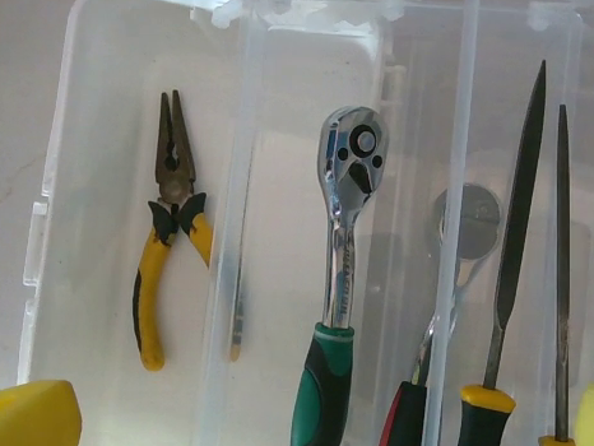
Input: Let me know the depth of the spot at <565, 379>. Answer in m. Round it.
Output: Approximately 0.16 meters.
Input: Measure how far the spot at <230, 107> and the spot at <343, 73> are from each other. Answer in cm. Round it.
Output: Approximately 7 centimeters.
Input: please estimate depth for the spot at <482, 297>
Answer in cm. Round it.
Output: Approximately 19 centimeters.
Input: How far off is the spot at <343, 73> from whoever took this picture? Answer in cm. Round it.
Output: Approximately 29 centimeters.
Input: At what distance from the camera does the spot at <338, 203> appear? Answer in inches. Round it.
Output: Approximately 8 inches.
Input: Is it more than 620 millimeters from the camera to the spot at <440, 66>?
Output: No.
